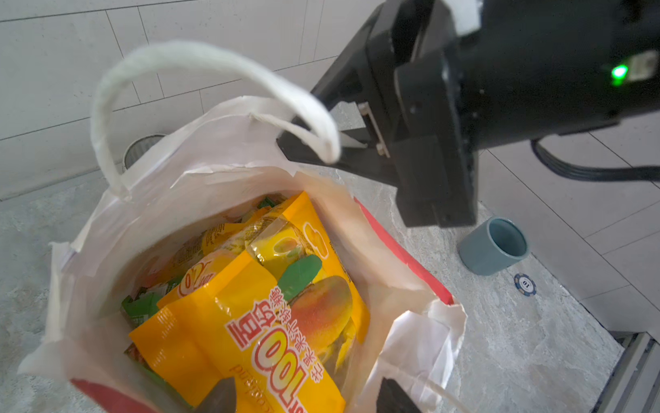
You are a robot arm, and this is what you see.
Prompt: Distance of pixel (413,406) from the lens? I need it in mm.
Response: 75

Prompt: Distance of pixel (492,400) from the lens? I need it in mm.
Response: 390

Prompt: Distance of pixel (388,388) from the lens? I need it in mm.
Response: 83

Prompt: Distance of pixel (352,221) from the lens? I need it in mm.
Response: 220

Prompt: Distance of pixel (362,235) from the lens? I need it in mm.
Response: 219

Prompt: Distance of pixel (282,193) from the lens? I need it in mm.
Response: 231

